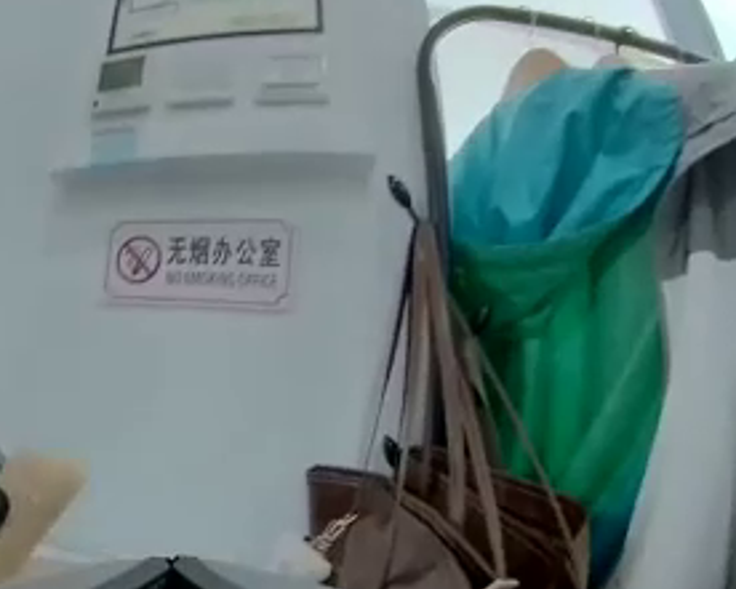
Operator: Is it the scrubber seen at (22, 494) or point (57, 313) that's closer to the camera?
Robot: the scrubber seen at (22, 494)
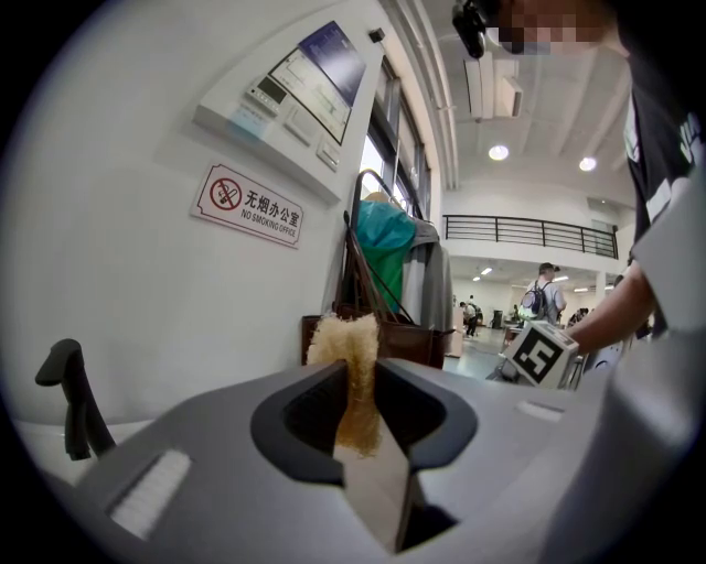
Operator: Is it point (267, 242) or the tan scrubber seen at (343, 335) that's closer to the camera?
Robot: the tan scrubber seen at (343, 335)
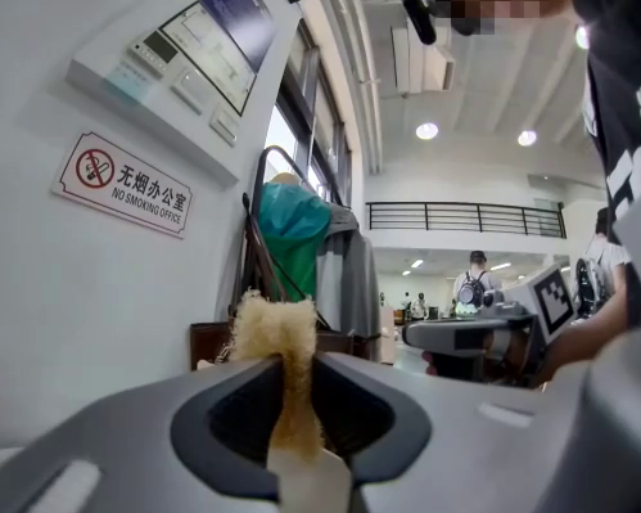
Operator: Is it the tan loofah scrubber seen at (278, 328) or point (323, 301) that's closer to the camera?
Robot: the tan loofah scrubber seen at (278, 328)
